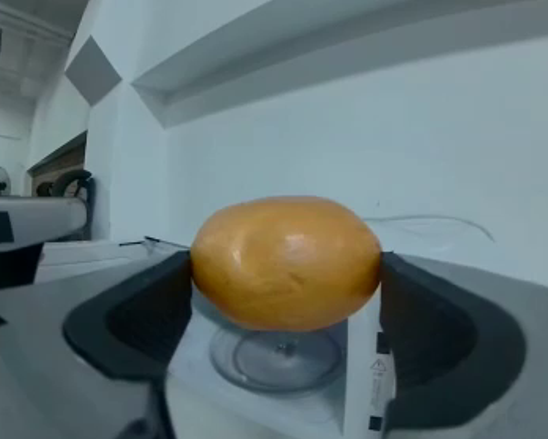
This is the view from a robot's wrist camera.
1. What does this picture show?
A gripper with dark jaws holds a smooth, oval, orange-yellow object that looks like food, with a round clear plate and white surfaces behind it.
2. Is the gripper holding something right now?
Yes, it is holding an object between its two jaws.
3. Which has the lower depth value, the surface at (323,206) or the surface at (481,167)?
Going with the surface at (323,206).
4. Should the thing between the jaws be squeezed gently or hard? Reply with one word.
Gently
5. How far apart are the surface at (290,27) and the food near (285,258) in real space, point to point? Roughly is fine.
It comes to 60 cm.
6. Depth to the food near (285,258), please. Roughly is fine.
8 cm.
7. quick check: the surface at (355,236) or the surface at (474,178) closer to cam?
Should be the surface at (355,236).
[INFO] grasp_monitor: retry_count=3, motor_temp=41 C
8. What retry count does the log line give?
3 retries
